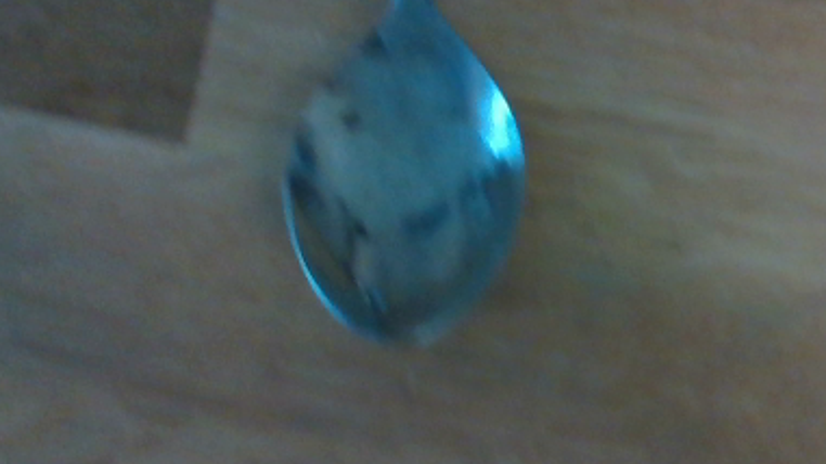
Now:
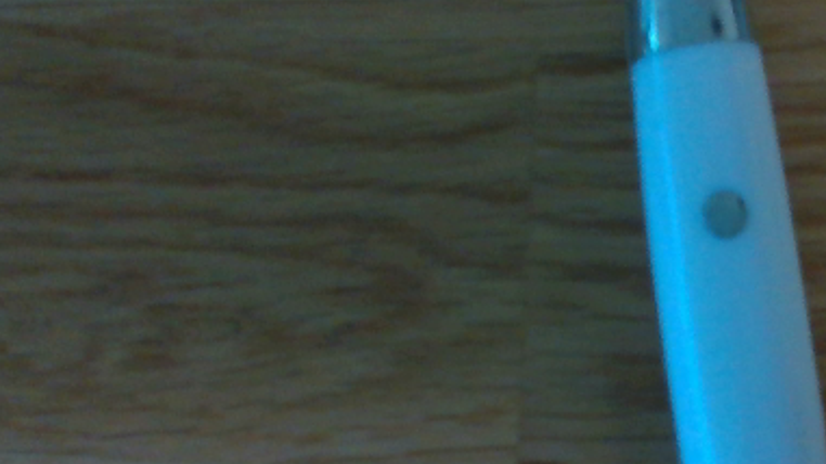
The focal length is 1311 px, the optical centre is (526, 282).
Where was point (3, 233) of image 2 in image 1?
out of view
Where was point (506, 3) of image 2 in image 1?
out of view
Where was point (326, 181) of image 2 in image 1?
out of view
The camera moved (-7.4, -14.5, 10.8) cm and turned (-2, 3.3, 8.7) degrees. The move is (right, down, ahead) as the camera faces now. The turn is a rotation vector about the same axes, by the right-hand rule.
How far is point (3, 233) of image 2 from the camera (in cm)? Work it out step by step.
Same point in image 1: out of view, so can't triangulate
Estimated depth ≈ 16.4 cm
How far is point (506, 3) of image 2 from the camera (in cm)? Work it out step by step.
Same point in image 1: out of view, so can't triangulate
Estimated depth ≈ 16.6 cm
